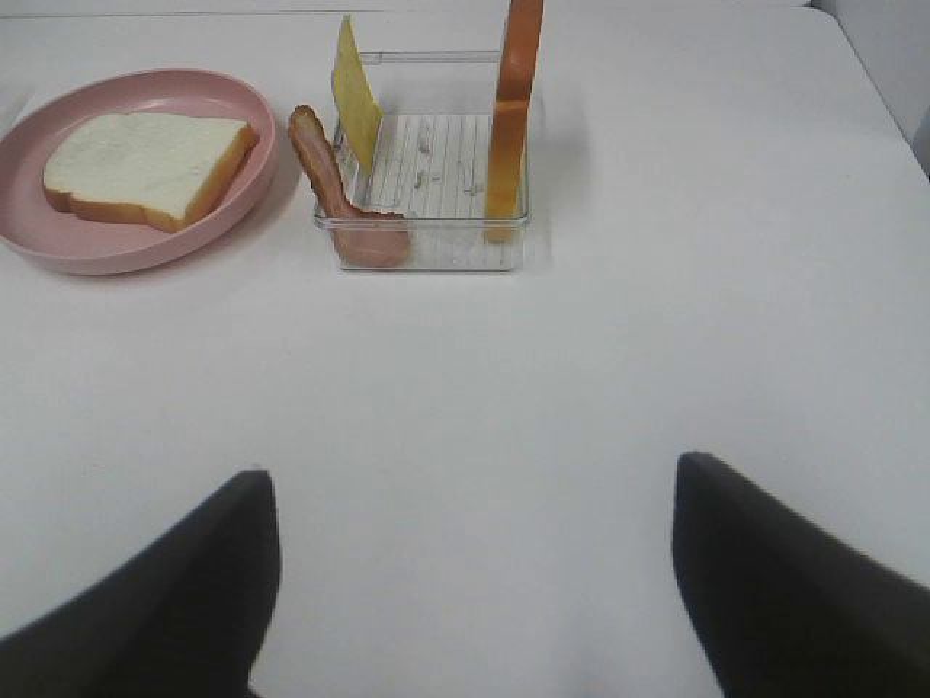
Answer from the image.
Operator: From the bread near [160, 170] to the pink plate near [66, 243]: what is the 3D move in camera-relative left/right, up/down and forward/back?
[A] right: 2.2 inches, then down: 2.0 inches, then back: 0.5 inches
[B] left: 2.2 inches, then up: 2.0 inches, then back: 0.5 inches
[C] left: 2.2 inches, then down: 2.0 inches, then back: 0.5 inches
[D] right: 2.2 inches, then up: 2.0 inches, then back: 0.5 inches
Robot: C
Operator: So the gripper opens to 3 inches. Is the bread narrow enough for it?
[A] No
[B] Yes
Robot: A
